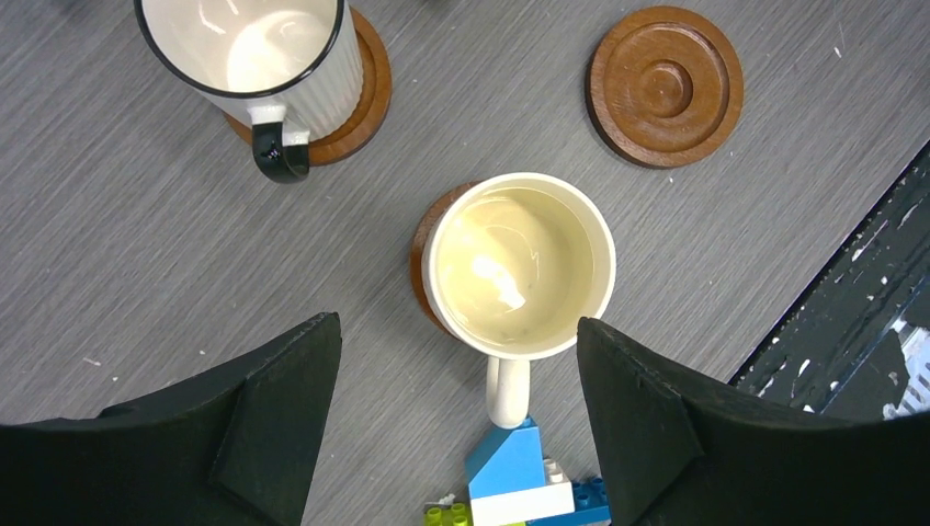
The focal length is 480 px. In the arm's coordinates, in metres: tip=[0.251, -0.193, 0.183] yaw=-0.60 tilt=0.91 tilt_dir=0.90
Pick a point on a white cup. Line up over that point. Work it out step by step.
White cup: at (518, 251)
Spot straight below the gripper: (446, 310)
Offset right in the picture ≈ 0.051 m
Offset up in the picture ≈ 0.034 m
Picture right, in the arm's axes = (cos(yaw), sin(yaw)) = (cos(-0.60), sin(-0.60)) = (0.825, -0.565)
Picture up, in the arm's axes = (-sin(yaw), cos(yaw)) = (0.565, 0.825)
Move = offset right × picture right + offset up × picture up = 0.051 × (0.825, -0.565) + 0.034 × (0.565, 0.825) = (0.061, -0.001) m
New position = tip + move = (0.251, -0.193) + (0.061, -0.001) = (0.312, -0.194) m
Length of the move = √(0.061² + (-0.001)²) = 0.061 m
Lined up before the move (within 0.02 m)? 0.061 ≥ 0.02, so no
